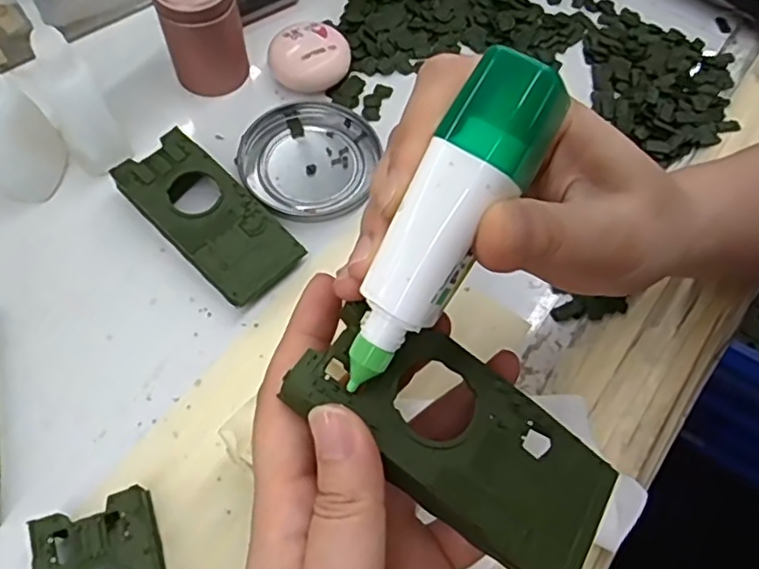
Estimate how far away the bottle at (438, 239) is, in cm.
17.1
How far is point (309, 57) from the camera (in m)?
0.38
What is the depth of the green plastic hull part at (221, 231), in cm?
33.7
